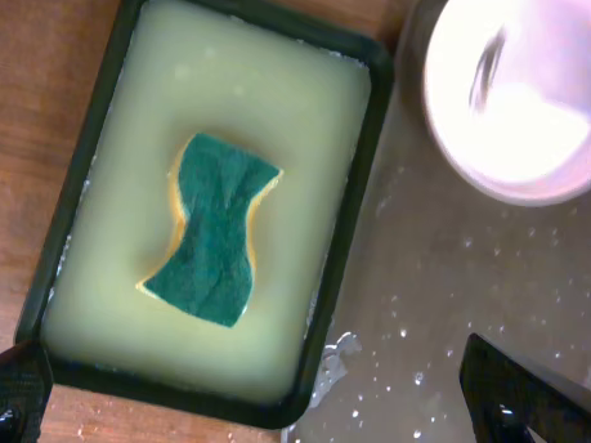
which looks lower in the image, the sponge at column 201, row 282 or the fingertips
the fingertips
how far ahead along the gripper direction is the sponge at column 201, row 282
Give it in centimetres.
approximately 16.9 cm
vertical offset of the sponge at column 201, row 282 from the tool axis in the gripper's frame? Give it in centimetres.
down 10.0 cm
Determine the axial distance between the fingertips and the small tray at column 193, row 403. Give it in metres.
approximately 0.137 m
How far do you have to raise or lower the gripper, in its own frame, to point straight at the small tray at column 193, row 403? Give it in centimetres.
down 18.3 cm
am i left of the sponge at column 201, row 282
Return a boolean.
false
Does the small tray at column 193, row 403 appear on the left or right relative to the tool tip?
left
